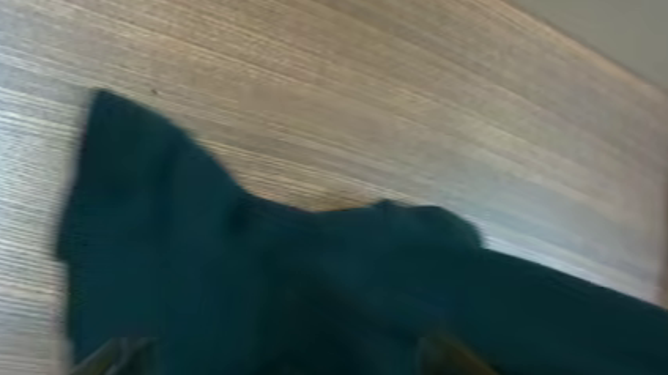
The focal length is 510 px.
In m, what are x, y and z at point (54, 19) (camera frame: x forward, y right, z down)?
(0.322, -0.187, -0.112)

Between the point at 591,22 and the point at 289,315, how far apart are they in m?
0.428

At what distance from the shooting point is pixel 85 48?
1.081 feet

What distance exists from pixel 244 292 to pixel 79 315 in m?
0.106

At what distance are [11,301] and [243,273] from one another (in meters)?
0.143

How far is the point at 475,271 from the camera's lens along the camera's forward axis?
42.7 centimetres

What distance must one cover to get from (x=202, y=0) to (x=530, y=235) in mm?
361

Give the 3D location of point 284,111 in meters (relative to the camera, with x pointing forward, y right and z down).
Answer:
(0.395, -0.039, -0.059)

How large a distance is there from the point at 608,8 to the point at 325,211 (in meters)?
0.351

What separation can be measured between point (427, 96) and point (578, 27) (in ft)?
0.689

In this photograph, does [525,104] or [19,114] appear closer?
[19,114]

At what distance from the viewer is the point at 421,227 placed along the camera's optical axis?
42.9 cm

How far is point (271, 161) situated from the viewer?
38.4 cm

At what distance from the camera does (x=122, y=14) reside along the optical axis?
344 mm

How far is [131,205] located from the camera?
0.325 metres

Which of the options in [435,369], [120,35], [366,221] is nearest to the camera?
[435,369]

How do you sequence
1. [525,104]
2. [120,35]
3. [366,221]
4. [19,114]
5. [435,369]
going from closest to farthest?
[435,369]
[19,114]
[120,35]
[366,221]
[525,104]

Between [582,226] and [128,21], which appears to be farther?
[582,226]

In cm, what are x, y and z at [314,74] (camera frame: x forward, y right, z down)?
(41.1, -1.6, -9.1)

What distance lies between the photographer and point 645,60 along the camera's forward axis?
584mm

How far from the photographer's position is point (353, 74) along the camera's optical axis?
1.407 feet

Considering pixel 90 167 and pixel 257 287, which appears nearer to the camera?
pixel 90 167

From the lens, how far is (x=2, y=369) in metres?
0.287
